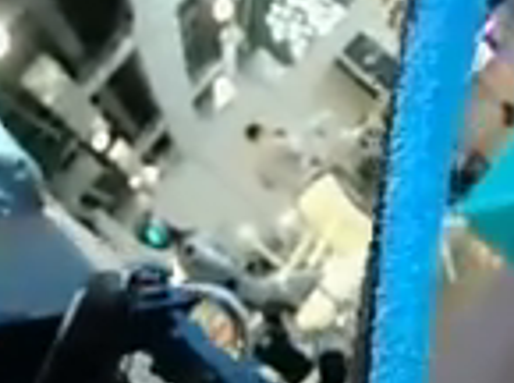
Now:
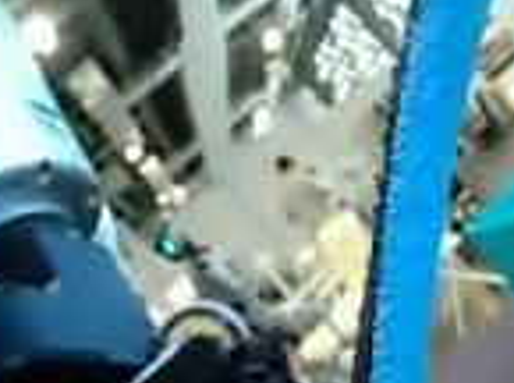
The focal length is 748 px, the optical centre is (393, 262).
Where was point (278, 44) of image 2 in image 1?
[229, 11]
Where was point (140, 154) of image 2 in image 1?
[107, 141]
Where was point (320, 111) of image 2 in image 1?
[280, 71]
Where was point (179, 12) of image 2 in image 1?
out of view
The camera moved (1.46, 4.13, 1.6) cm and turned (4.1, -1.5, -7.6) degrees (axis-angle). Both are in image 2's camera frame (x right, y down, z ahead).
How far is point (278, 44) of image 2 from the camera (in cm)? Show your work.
In image 1: (229, 11)
Lens distortion: too large to triangulate
Depth ≈ 710.6 cm
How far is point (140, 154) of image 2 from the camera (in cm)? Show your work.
In image 1: (107, 141)
Lens distortion: too large to triangulate
Depth ≈ 702.0 cm
